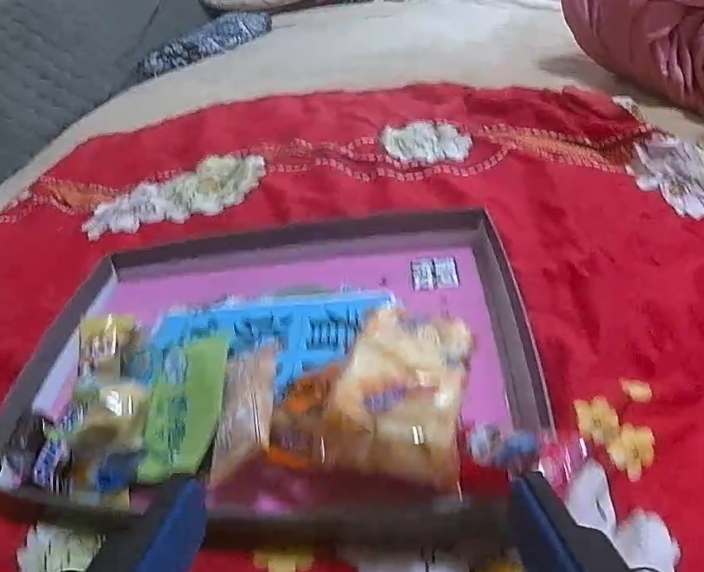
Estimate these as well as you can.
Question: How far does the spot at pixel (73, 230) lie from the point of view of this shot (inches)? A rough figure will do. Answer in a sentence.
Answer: Along the camera's viewing axis, the spot at pixel (73, 230) is 19 inches out.

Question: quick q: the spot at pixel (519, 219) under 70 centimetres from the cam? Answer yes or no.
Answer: Yes.

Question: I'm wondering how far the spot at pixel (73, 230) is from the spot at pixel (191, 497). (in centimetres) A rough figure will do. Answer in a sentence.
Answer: The vector from the spot at pixel (191, 497) to the spot at pixel (73, 230) has a length of 48 centimetres.

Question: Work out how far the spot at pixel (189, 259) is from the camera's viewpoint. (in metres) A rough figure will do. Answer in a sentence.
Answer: The camera sees the spot at pixel (189, 259) at a depth of 0.38 metres.

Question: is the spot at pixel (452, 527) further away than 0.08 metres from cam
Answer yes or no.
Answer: Yes.

